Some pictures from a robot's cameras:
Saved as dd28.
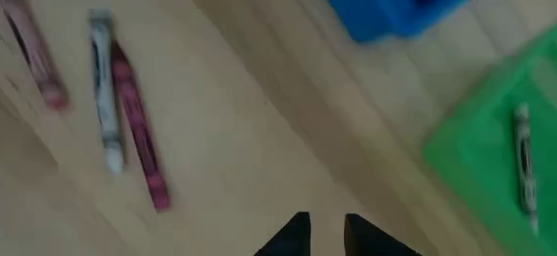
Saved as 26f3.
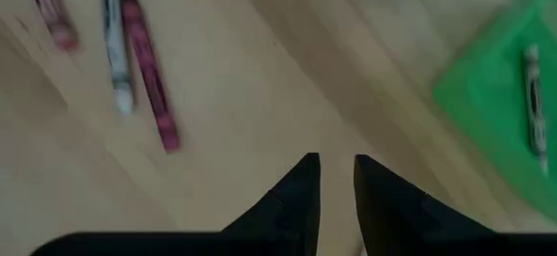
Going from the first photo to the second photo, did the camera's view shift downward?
yes

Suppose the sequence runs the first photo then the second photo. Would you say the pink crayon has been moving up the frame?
yes

